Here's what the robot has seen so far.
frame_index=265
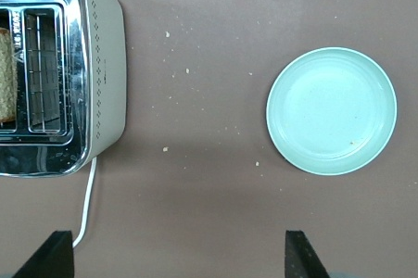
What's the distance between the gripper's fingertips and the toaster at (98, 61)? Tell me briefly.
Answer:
Around 30.8 cm to the toaster at (98, 61).
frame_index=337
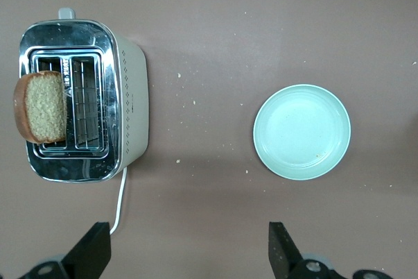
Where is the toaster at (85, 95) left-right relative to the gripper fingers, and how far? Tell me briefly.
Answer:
For the toaster at (85, 95): 18.6 cm left.
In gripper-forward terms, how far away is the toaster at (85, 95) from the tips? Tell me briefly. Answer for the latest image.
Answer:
Roughly 27.2 cm ahead of the tips.
